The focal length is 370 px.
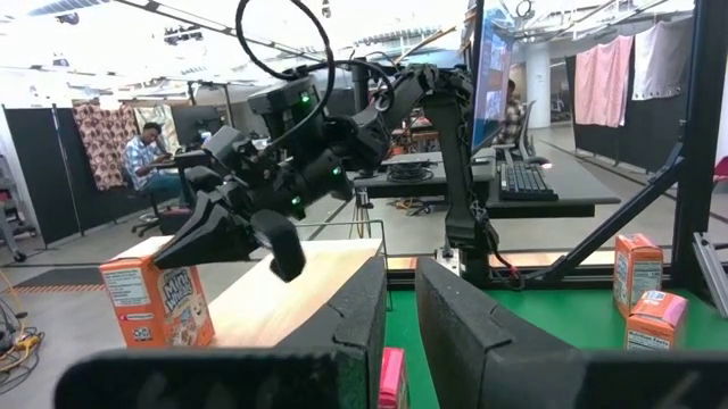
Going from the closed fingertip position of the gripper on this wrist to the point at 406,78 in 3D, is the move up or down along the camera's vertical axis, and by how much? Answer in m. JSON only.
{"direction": "up", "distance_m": 0.206}

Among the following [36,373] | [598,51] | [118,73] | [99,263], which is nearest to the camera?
[36,373]

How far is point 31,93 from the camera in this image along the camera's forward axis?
4.469 metres

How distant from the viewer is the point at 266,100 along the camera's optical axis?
364 millimetres

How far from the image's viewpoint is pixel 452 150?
25.19 inches

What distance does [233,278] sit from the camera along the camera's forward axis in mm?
2957

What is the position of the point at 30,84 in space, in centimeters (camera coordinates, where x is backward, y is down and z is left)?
(-445.5, -150.9, 411.4)

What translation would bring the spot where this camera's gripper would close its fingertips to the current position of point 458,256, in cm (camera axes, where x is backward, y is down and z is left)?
(-66.6, 8.2, -18.3)

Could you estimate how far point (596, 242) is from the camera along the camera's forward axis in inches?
25.77

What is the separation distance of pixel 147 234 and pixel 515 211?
4460mm

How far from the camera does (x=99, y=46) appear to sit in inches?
197.56

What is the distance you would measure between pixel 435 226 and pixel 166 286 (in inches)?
134.84

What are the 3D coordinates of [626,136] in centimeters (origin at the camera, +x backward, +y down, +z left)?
(-455.4, -89.0, -323.1)

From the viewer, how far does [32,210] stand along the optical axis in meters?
4.233

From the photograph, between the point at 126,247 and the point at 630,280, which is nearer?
the point at 630,280

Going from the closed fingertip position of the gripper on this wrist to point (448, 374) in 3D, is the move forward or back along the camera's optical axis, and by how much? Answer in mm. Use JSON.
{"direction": "back", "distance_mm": 33}

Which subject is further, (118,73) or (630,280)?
(118,73)

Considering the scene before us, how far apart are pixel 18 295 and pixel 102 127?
265.0 cm

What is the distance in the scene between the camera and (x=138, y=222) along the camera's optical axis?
5049mm

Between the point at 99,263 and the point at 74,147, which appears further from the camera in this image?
the point at 74,147

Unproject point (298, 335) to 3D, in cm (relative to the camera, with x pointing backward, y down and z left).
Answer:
(-6.3, 2.2, 1.2)

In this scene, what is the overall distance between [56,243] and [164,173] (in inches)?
68.66

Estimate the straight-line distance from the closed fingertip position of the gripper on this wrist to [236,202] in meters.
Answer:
0.284

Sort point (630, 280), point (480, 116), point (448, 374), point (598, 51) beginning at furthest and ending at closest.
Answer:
point (598, 51) > point (480, 116) > point (630, 280) > point (448, 374)

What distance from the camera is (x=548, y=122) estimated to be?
517.2 cm

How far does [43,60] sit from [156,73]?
4.051 feet

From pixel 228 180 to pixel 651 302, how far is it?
0.475 metres
